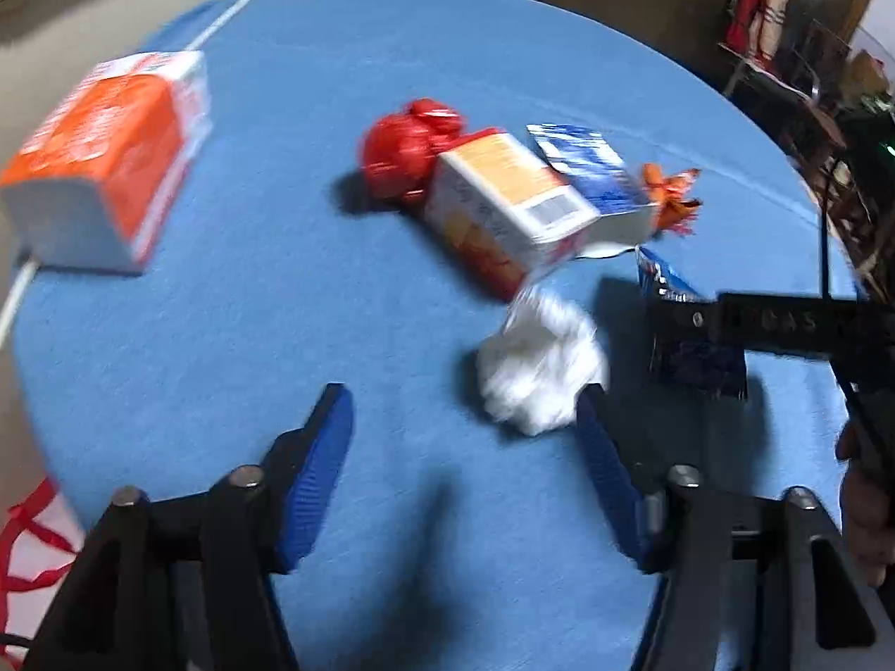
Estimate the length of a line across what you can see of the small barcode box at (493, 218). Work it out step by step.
Physical size ≈ 6.8 cm
Edges: (457, 253), (548, 167)
Size in pixels = √((548 − 457)² + (253 − 167)²) = 125 px
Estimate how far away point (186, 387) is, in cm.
16.4
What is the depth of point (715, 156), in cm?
41.0
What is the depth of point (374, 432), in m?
0.174
